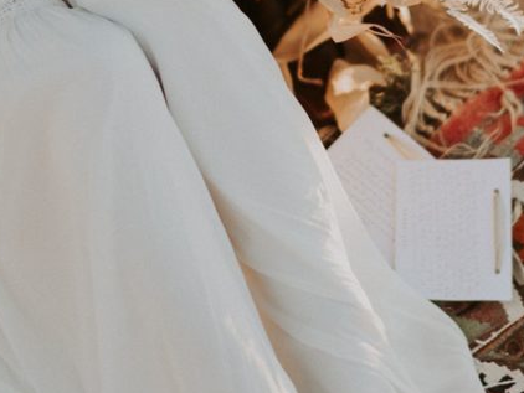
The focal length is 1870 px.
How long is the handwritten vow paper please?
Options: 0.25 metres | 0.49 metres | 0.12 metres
0.25 metres
